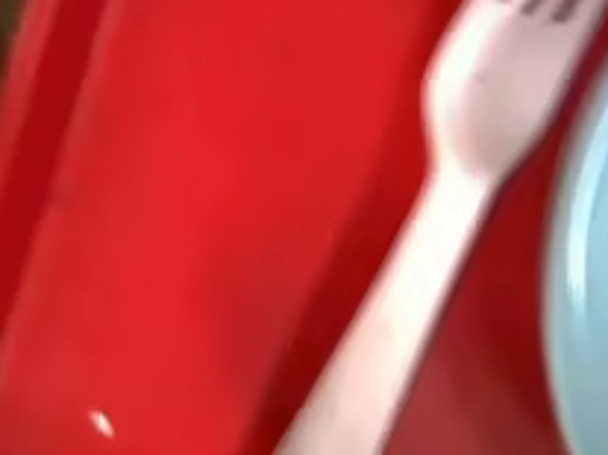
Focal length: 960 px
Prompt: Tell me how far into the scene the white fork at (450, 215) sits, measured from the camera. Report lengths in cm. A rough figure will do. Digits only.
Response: 20

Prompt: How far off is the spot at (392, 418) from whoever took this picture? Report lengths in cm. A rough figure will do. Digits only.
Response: 21

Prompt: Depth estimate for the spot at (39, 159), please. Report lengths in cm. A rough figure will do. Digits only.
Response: 18

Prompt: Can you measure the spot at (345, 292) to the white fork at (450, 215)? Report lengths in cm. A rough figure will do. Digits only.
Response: 3

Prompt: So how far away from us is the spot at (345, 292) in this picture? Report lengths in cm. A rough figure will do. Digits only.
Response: 21

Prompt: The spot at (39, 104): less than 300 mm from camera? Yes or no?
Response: yes

